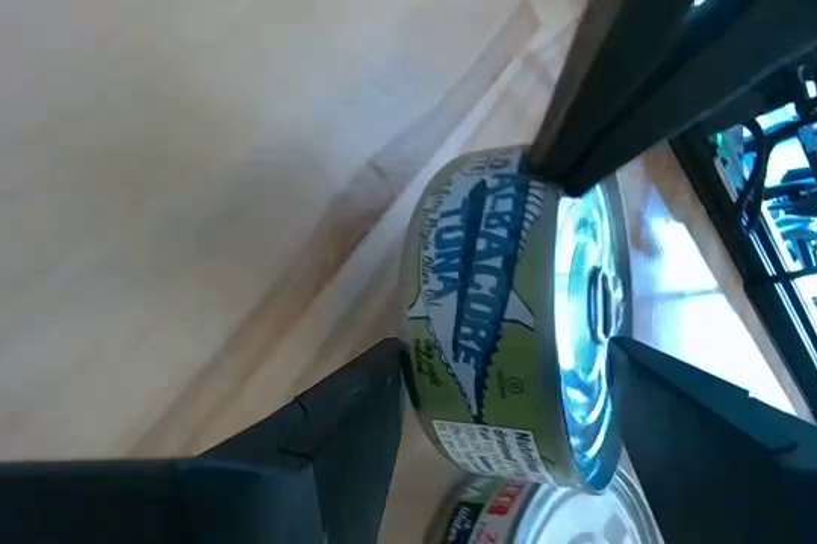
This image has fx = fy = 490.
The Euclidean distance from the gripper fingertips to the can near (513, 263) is 2.9 cm.
